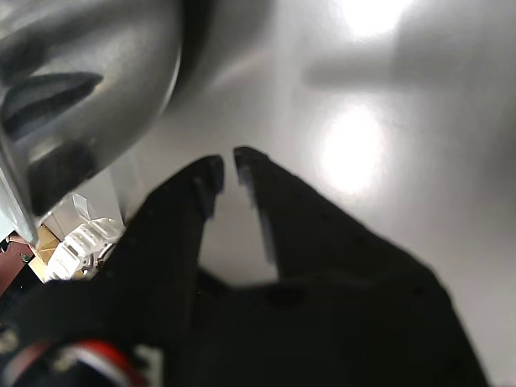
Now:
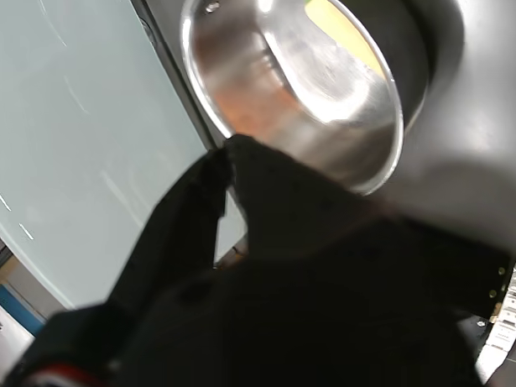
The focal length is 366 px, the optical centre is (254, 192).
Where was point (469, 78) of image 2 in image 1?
[264, 61]
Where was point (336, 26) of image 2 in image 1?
out of view
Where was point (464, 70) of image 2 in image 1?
[256, 43]
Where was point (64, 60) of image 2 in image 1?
out of view
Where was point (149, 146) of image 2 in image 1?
out of view
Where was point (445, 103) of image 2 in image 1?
[215, 101]
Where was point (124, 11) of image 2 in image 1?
out of view
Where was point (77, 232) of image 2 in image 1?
out of view
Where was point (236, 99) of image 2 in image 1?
out of view
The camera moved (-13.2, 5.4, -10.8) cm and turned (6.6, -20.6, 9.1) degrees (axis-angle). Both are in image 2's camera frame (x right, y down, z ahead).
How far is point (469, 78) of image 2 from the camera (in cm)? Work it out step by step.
In image 1: (264, 61)
Lens distortion: too large to triangulate
Depth ≈ 24.2 cm
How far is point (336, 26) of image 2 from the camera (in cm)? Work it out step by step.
In image 1: out of view, so can't triangulate
Depth ≈ 26.1 cm
